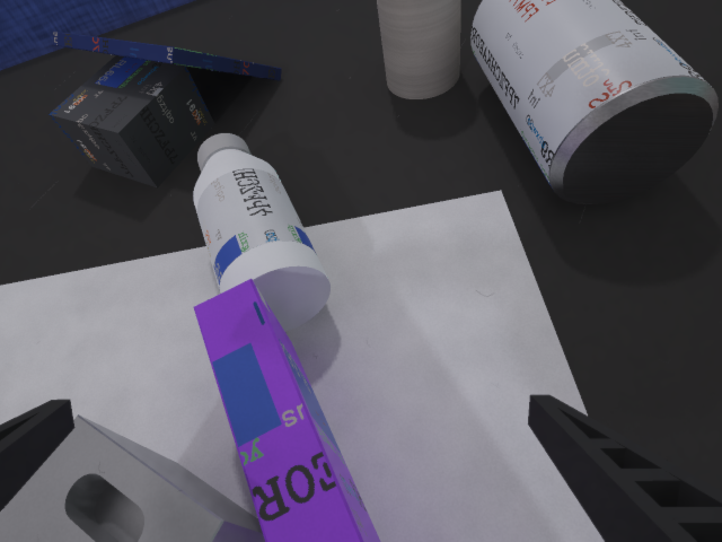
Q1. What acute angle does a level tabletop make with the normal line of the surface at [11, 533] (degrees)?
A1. 90

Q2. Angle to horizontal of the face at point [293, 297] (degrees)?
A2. 90

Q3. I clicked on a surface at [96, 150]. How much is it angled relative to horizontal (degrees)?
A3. 90

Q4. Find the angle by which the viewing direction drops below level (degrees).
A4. 55

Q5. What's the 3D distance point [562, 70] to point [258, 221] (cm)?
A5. 14.4

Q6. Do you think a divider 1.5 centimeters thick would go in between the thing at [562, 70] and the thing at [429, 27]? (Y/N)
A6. N

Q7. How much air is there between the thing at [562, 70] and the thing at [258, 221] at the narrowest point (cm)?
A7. 10.7

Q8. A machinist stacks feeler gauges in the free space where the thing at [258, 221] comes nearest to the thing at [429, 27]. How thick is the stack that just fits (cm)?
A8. 10.4

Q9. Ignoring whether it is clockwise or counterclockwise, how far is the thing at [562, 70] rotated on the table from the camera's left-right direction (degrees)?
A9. 80

